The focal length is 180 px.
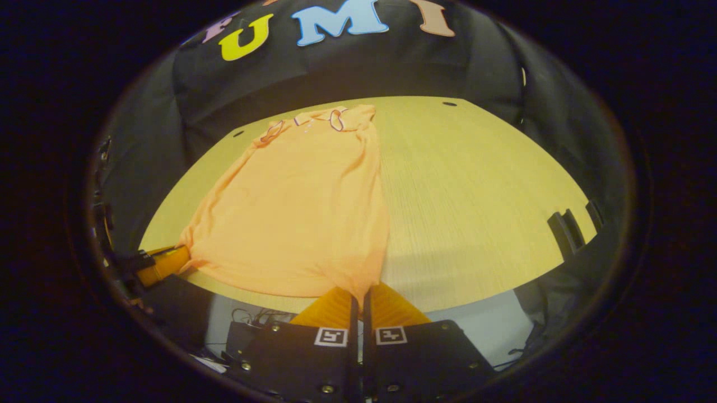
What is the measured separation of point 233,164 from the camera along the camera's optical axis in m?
0.330

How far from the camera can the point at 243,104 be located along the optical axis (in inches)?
21.91

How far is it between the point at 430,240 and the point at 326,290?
112 mm

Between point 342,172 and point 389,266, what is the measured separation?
6.53 inches

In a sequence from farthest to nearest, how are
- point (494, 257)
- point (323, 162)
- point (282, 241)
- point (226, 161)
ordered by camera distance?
point (226, 161)
point (323, 162)
point (282, 241)
point (494, 257)

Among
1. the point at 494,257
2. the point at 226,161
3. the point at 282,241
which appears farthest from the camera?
the point at 226,161

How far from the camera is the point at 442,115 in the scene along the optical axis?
0.393 m

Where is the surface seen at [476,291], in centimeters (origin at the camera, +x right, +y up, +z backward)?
(10.5, -8.6, -11.7)

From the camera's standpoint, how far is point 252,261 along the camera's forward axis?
17.0 cm

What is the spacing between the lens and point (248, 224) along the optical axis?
0.687 ft

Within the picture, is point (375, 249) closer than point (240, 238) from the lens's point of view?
Yes

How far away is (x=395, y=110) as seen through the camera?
442 mm

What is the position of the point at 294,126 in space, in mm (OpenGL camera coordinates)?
(-183, 257, -441)

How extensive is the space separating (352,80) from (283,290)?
29.50 inches

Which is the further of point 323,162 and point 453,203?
point 323,162

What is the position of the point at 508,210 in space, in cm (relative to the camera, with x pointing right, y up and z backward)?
(18.7, -0.6, -16.7)

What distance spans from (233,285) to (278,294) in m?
0.065

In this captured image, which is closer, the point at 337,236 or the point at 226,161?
the point at 337,236

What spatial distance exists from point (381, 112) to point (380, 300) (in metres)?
0.506

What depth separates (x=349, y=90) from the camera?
1.854ft

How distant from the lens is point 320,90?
1.828ft

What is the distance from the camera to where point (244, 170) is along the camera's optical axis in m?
0.311

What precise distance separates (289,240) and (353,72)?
2.278 ft
